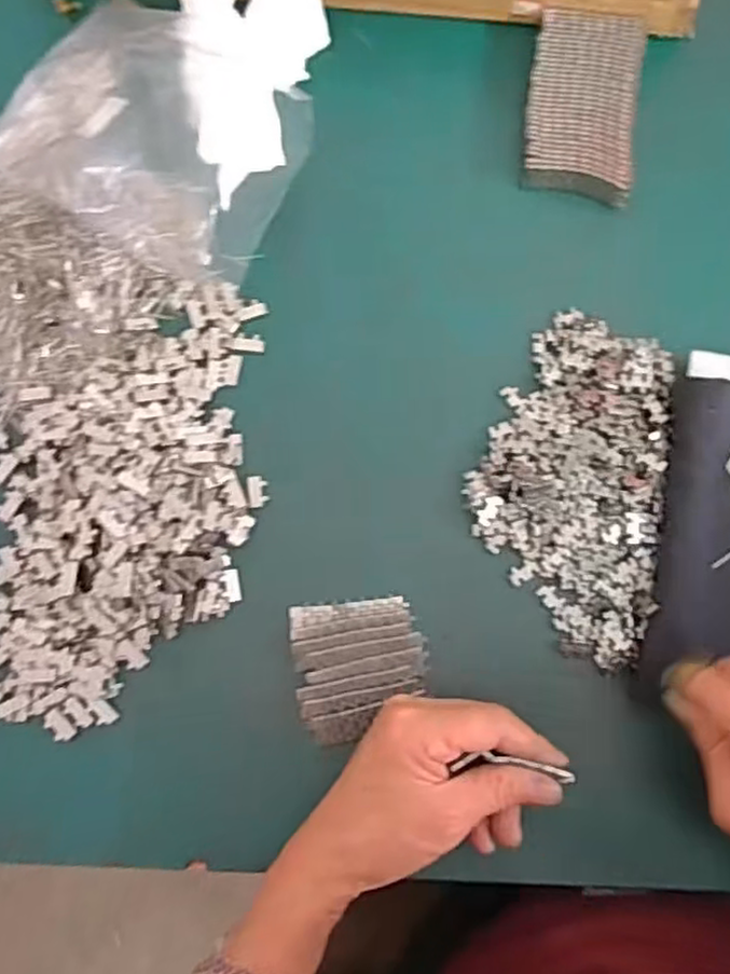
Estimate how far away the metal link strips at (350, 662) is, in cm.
40.7
